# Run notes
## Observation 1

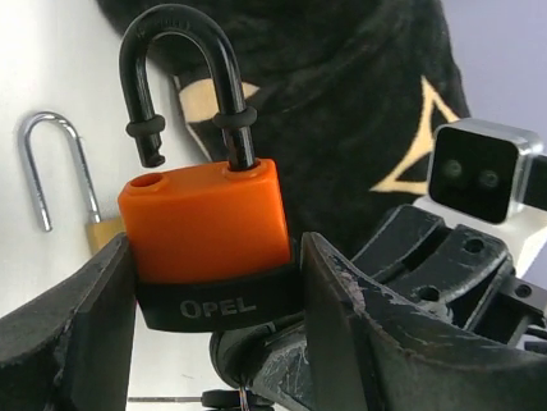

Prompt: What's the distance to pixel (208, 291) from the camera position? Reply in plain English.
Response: I'd say 12.9 cm.

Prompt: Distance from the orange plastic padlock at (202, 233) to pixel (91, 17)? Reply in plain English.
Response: 32.0 cm

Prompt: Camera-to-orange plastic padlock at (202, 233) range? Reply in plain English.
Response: I'd say 12.5 cm.

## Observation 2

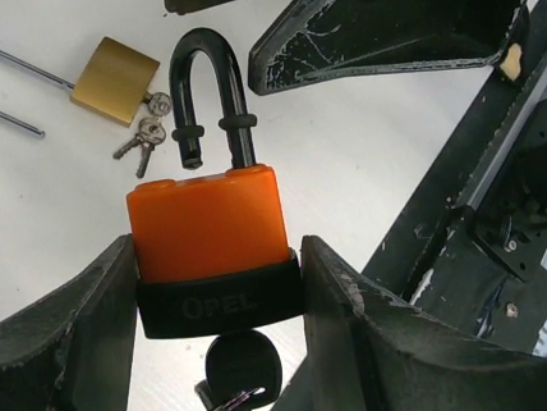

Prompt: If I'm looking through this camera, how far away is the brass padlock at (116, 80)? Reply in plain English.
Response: Roughly 33.7 cm from the viewpoint.

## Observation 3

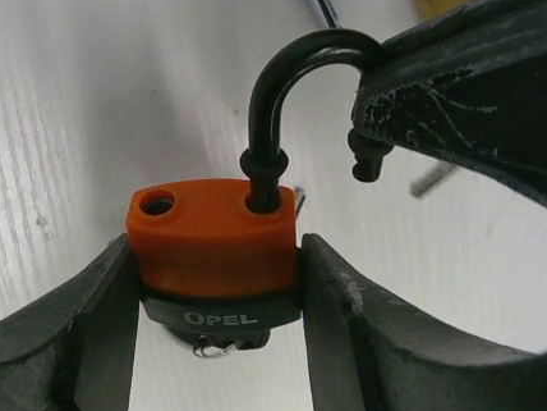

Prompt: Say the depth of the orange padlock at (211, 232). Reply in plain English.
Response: I'd estimate 12.4 cm.

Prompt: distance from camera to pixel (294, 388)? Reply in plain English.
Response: About 20.5 cm.

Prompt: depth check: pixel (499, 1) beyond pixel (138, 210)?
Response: No.

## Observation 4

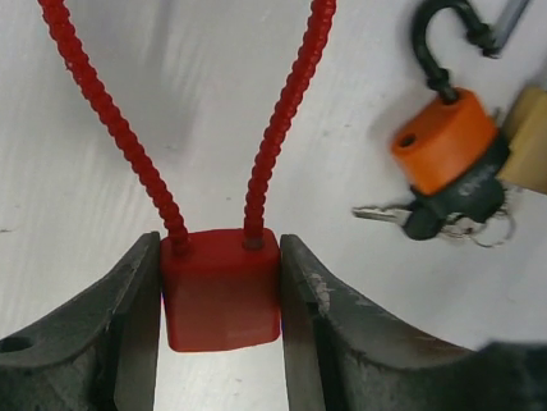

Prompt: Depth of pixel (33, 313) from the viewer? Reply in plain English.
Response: It's roughly 19.4 cm from the lens.

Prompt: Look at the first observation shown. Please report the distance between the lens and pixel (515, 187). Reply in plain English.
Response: Approximately 23.2 cm.

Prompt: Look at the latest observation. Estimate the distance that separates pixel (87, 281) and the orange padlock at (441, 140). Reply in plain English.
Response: I'd say 15.6 cm.

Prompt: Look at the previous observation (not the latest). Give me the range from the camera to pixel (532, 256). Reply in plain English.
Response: About 22.4 cm from the camera.

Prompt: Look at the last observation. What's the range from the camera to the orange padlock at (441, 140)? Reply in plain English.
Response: 21.1 cm.

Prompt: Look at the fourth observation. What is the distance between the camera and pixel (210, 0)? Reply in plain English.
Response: Depth: 16.3 cm.

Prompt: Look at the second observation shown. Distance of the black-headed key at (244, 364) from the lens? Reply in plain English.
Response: It's roughly 14.0 cm from the lens.

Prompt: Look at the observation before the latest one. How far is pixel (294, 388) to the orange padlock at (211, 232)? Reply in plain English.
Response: Approximately 10.8 cm.

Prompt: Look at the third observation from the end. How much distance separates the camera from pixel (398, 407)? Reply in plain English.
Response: It's roughly 6.3 cm from the lens.

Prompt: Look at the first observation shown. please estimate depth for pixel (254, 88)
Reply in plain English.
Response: Somewhere near 41.5 cm.

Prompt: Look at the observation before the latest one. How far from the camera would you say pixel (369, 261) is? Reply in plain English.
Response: Somewhere near 20.1 cm.

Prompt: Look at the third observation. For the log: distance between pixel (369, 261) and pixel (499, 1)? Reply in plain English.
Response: They're about 12.7 cm apart.

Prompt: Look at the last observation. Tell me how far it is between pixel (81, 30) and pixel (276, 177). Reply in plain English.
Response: Around 9.7 cm.

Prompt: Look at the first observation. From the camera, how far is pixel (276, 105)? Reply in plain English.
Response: Somewhere near 41.5 cm.

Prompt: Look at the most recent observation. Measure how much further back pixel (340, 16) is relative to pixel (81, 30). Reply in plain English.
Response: 3.6 cm more distance.

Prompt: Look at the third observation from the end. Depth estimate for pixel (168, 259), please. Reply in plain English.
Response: I'd estimate 13.2 cm.

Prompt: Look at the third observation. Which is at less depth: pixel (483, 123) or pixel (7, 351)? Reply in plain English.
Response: Pixel (7, 351) is nearer the lens.

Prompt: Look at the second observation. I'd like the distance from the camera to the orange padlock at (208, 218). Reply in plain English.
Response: The depth is 13.1 cm.

